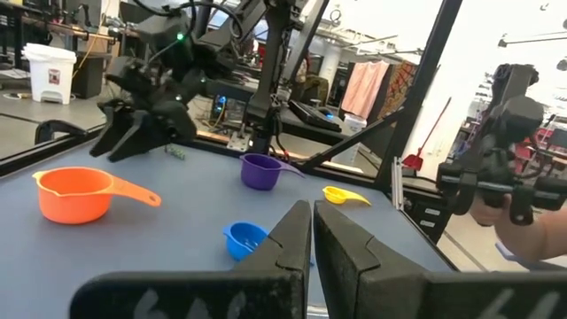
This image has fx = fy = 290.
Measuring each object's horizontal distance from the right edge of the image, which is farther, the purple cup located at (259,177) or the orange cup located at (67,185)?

the orange cup

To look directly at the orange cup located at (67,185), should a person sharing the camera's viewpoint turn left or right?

left

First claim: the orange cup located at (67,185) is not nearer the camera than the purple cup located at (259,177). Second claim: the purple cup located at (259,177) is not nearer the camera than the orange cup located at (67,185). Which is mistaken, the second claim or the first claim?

the first claim

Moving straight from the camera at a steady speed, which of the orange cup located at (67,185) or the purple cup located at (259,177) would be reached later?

the purple cup

